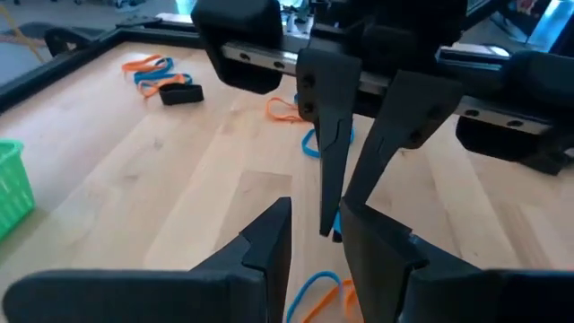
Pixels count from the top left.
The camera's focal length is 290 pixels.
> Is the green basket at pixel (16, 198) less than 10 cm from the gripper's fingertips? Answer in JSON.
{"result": false}
